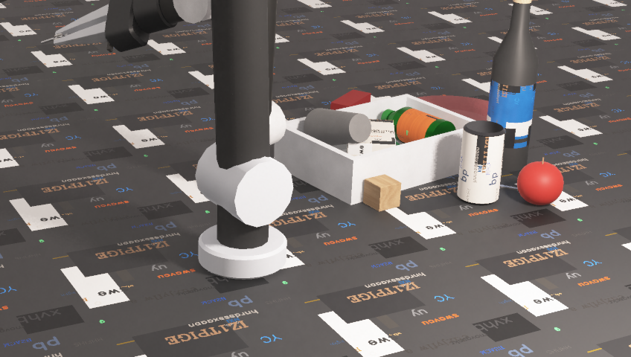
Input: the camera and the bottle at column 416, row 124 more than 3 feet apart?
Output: yes
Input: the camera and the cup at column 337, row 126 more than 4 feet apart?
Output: yes
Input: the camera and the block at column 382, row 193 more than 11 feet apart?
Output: no
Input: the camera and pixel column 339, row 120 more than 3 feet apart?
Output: yes
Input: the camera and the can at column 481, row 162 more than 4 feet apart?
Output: yes
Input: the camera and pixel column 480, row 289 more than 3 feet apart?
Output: yes
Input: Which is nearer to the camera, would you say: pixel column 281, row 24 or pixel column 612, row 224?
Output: pixel column 612, row 224
